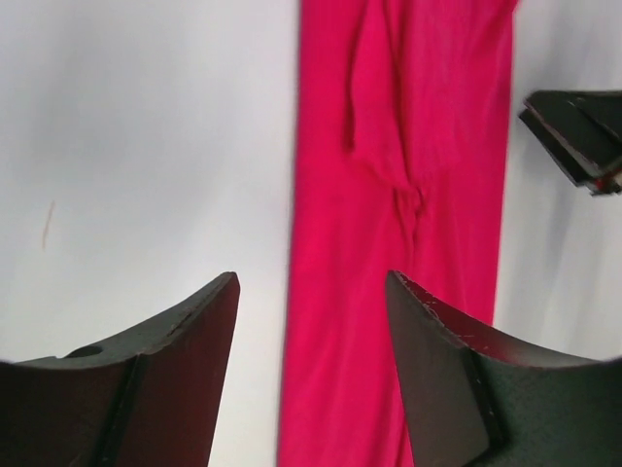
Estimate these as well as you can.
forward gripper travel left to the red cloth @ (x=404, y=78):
17 cm.
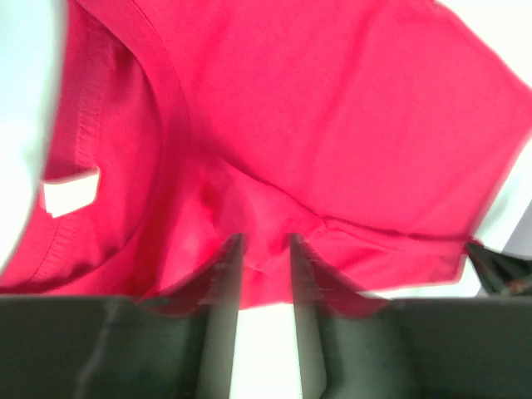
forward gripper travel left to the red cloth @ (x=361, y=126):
16 cm.
